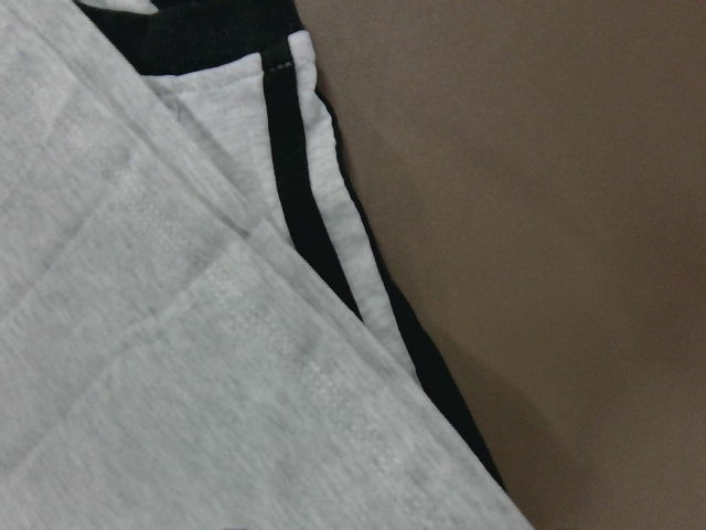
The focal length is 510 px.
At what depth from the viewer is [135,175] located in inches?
6.78

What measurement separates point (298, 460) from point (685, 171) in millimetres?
150

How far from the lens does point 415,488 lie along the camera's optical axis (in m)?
0.156

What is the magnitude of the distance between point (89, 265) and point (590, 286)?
0.164 meters

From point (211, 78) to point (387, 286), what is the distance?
0.091 meters

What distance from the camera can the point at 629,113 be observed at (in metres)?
0.158

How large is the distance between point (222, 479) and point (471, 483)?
8.0 cm

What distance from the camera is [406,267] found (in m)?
0.163

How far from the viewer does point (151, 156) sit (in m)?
0.172

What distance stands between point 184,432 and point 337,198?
3.61 inches

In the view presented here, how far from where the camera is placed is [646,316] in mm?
156

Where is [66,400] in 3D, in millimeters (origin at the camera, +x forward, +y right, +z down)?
(173, -98, 46)

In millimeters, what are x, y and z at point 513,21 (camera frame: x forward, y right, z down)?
(161, 50, -77)

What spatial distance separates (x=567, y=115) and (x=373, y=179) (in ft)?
0.209

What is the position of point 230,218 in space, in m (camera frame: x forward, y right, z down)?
(0.169, -0.041, -0.015)

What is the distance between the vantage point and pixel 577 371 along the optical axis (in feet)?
0.518

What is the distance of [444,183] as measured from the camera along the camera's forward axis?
0.534 ft

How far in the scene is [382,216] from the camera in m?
0.164
